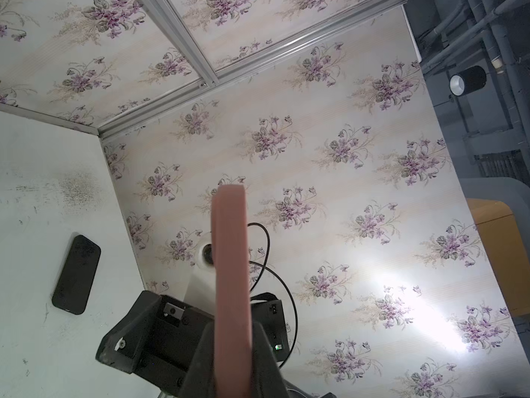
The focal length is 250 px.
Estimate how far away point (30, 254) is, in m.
0.474
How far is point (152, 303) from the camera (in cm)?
25.5
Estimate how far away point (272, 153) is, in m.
0.780
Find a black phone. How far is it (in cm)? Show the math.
Location: (74, 284)
Endpoints: (62, 269), (93, 280)
Size in the image = sqrt((93 - 62)**2 + (280 - 269)**2) = 33 px
Actual size ~ 6.7 cm
Distance from the camera = focal length * actual size / size in the image = 250 * 6.7 / 33 = 50.8 cm
